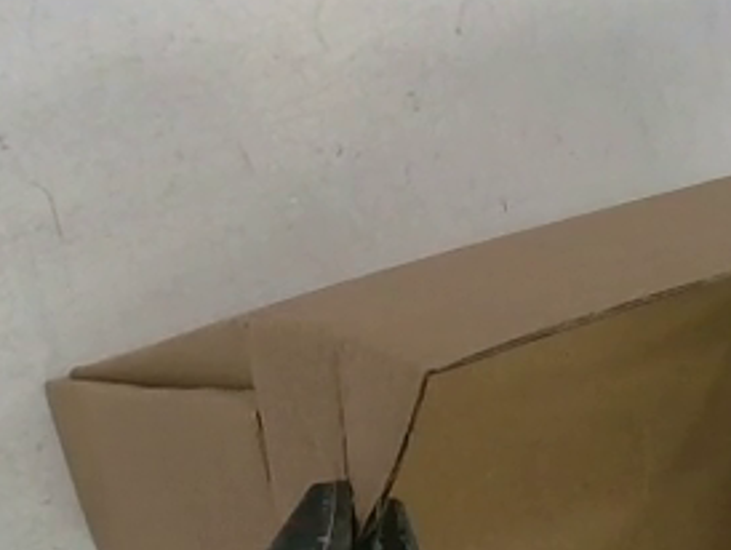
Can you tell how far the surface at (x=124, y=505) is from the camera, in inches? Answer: Somewhere near 11.0 inches.
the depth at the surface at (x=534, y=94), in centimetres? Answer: Around 42.3 centimetres.
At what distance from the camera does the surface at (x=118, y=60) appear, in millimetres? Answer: Roughly 350 millimetres.
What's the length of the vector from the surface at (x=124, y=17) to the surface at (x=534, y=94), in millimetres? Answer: Around 162 millimetres.
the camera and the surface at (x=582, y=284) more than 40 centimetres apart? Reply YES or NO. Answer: NO.
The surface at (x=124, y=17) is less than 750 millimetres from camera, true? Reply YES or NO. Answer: YES.
